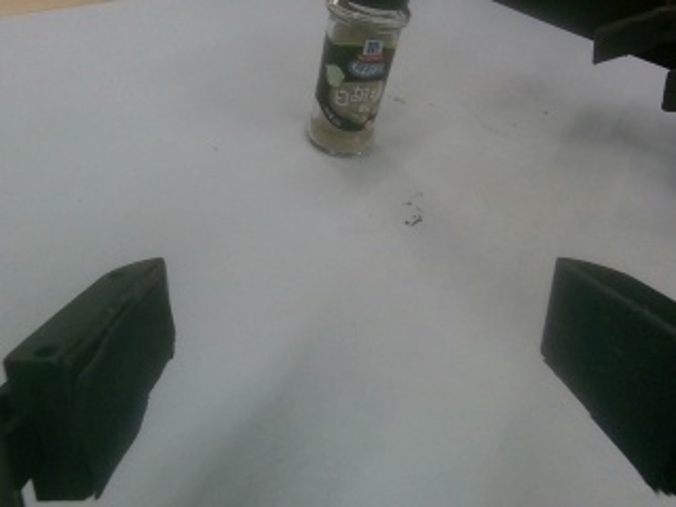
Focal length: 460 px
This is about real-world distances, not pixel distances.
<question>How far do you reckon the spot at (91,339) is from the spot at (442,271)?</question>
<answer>17.9 cm</answer>
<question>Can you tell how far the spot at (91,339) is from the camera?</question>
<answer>6.4 cm</answer>
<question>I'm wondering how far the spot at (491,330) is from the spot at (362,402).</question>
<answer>7.1 cm</answer>
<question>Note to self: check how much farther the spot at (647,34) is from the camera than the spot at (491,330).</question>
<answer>11.2 cm</answer>
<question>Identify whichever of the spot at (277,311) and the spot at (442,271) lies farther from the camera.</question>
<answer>The spot at (442,271)</answer>
